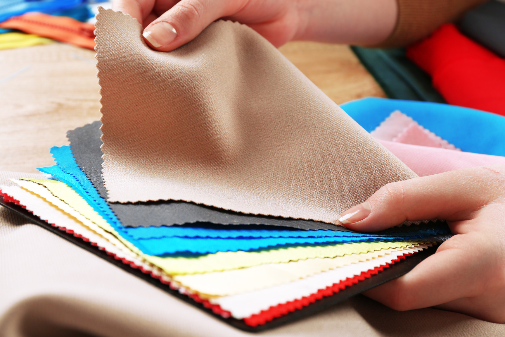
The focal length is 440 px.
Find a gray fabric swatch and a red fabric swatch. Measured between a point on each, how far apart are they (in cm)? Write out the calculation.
Gray fabric swatch: at (181, 209), depth ≈ 18.6 cm
Red fabric swatch: at (313, 297), depth ≈ 16.8 cm
Offset in the image plane ≈ 6.3 cm
Depth offset = 18.6 - 16.8 = 1.8 cm
Straight-line distance = √(offset in the image plane² + depth offset²) = √(6.3² + 1.8²) = 6.6 cm
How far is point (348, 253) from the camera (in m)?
0.190
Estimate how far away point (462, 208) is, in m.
0.212
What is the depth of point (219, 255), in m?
0.173
